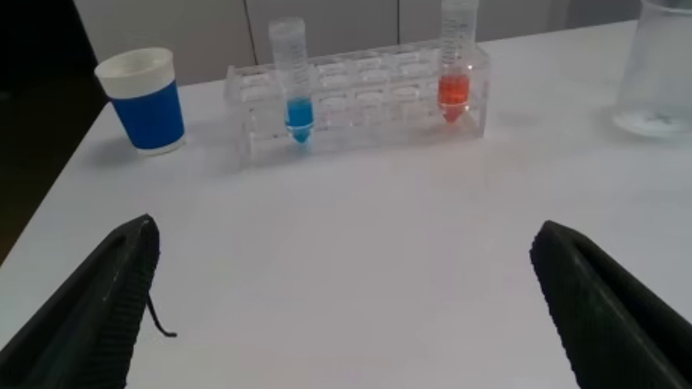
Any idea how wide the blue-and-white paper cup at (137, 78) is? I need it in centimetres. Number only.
6.3

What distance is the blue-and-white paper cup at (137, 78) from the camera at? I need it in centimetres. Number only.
46.6

